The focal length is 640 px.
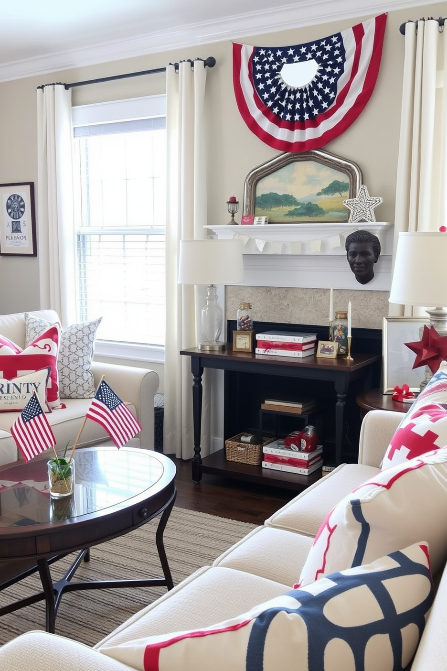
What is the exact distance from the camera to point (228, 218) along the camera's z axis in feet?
13.4

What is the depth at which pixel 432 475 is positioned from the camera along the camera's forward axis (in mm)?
1142

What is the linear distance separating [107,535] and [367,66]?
9.23 ft

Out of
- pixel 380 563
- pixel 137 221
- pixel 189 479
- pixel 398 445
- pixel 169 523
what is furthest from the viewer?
pixel 137 221

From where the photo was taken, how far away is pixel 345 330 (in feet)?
11.4

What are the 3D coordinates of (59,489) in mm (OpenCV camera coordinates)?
(-552, 520, 2146)

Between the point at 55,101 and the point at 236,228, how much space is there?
185 cm

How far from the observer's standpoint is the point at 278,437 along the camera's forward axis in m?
3.97

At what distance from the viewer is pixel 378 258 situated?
11.7ft

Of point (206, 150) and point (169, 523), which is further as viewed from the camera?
point (206, 150)

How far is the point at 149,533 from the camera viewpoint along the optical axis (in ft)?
10.1

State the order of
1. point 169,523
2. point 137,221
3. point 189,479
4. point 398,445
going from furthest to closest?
point 137,221 > point 189,479 > point 169,523 > point 398,445

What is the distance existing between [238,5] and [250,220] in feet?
4.00

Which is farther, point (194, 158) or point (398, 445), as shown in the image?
point (194, 158)

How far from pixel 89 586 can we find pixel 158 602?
0.95 meters

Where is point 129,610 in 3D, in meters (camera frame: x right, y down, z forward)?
(-0.35, 1.02, 2.37)

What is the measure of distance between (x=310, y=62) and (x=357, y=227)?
1016 millimetres

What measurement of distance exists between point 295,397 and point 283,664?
9.98ft

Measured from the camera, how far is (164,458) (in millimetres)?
2553

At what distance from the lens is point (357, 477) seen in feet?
7.67

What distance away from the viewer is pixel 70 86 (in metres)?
4.64

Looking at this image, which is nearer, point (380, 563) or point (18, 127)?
point (380, 563)

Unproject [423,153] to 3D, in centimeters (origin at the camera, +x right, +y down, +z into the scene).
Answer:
(103, -93, 328)
